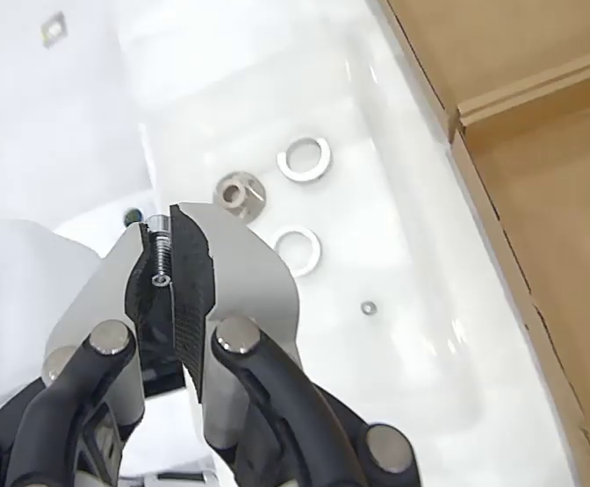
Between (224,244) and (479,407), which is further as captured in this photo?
(479,407)

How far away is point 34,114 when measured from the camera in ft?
4.887

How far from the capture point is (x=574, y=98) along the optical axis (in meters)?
0.345

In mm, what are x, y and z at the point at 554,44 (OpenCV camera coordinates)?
(213, -164, 383)

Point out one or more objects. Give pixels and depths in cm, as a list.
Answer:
- small screw (159,242): 12.1 cm

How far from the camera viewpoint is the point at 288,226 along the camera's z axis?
41.4cm

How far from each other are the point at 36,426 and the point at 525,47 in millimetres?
447

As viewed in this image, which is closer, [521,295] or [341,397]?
[521,295]

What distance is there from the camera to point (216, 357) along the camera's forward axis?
0.272ft

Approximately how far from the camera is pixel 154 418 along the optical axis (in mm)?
797

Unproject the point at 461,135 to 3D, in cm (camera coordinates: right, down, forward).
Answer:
(11.5, -7.7, 32.7)

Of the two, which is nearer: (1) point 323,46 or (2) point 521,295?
(2) point 521,295

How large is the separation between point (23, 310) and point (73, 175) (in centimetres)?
117.6

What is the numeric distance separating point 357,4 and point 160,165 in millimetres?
270

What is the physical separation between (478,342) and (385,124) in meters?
0.203

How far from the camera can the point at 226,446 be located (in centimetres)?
9.5

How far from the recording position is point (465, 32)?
40.2 centimetres

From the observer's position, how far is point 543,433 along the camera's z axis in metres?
0.350
